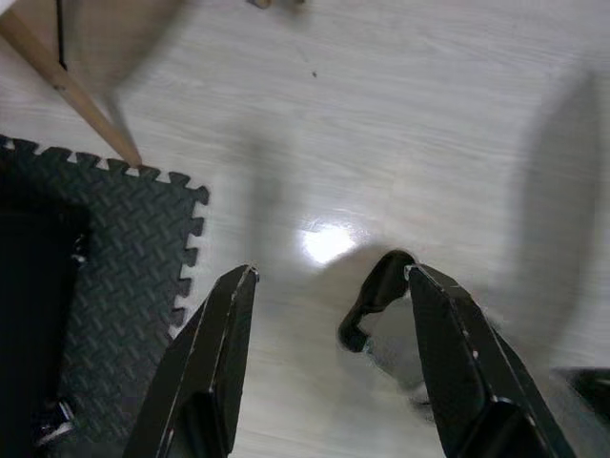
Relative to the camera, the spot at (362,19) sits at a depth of 27.1 inches.
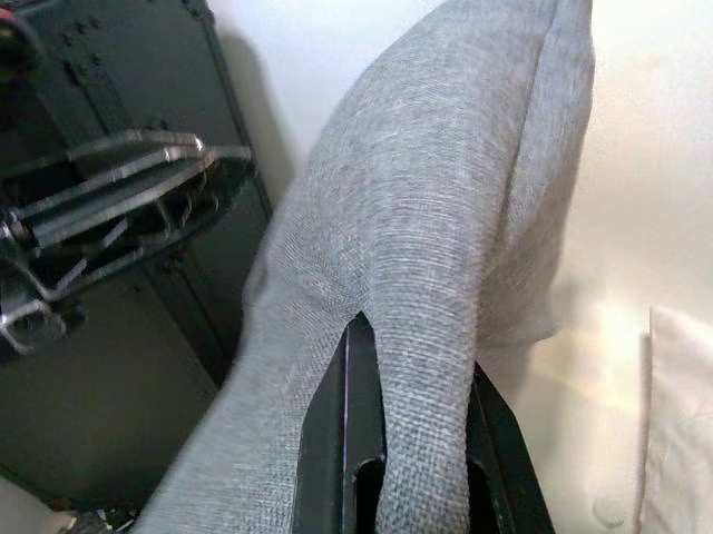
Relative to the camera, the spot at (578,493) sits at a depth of 14.1 inches.
